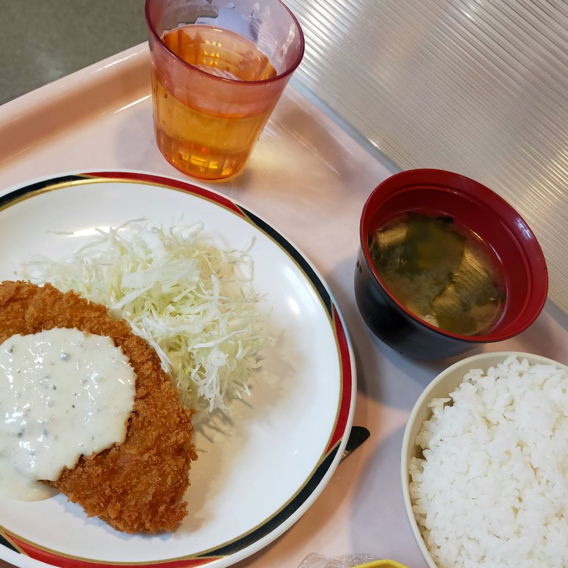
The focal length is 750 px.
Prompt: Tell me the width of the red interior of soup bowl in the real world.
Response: 0.108 m

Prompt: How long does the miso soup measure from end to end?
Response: 0.082 m

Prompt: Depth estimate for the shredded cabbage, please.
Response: 0.398 m

